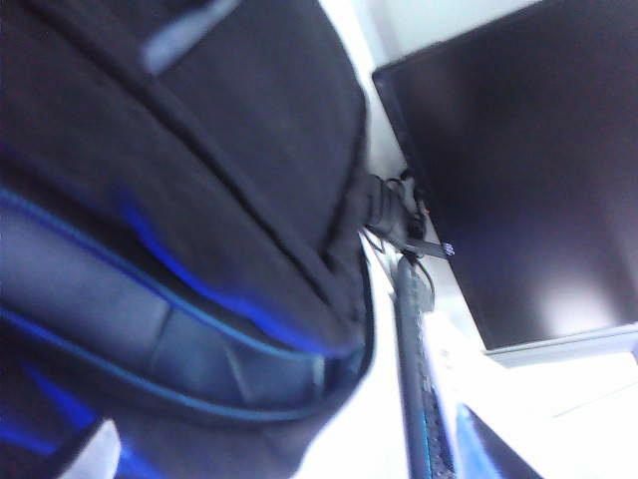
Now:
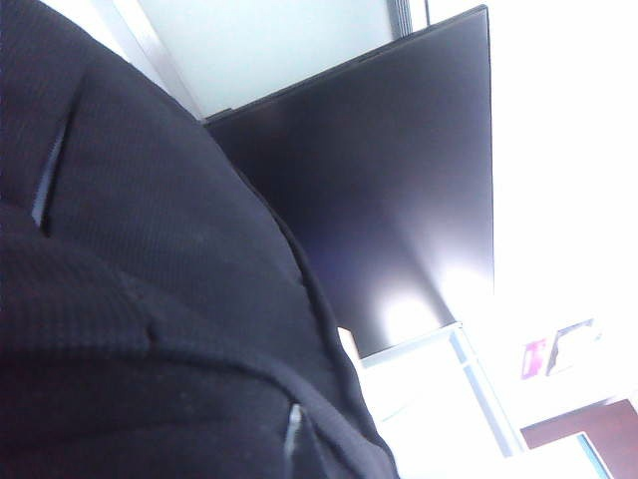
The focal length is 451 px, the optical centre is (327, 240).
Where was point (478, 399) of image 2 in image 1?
out of view
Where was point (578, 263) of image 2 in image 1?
out of view
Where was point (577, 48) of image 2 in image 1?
out of view
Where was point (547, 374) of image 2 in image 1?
out of view
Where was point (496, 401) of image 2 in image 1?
out of view
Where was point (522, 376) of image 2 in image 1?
out of view
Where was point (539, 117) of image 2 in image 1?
out of view
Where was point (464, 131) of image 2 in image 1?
out of view
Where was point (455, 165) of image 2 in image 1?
out of view
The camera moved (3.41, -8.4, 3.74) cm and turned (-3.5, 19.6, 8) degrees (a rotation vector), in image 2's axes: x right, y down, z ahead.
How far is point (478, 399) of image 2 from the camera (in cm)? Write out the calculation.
In image 1: out of view, so can't triangulate
Depth by eye ≈ 89.7 cm
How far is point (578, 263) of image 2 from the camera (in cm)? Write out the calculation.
In image 1: out of view, so can't triangulate
Depth by eye ≈ 110.8 cm
